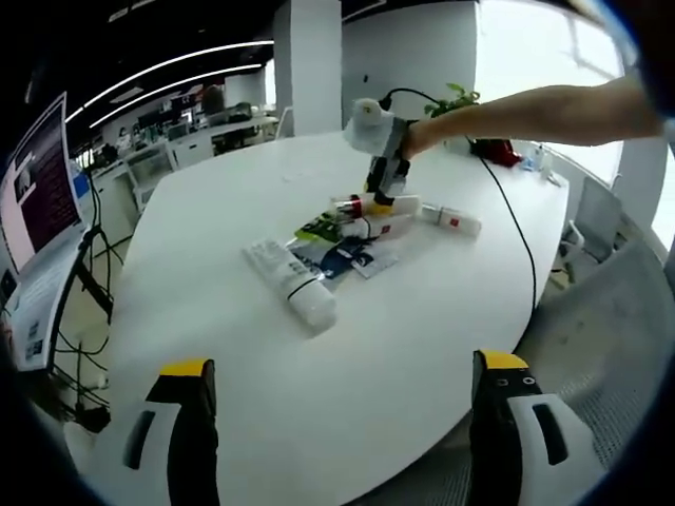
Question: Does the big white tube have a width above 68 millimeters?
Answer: no

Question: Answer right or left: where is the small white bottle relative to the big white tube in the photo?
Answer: right

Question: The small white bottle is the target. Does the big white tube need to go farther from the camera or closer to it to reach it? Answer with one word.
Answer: farther

